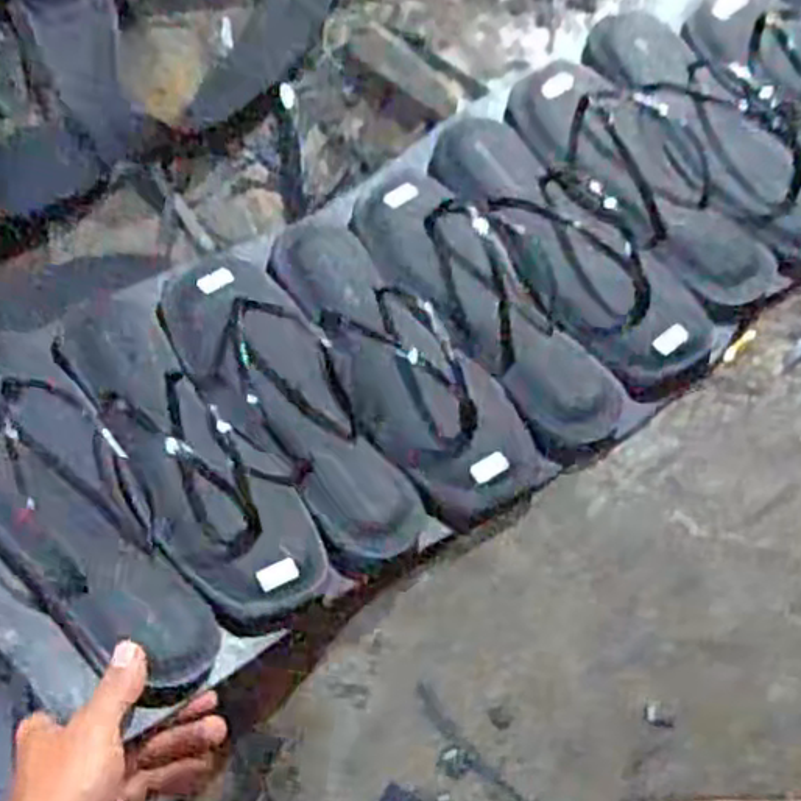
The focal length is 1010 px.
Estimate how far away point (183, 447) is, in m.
0.615
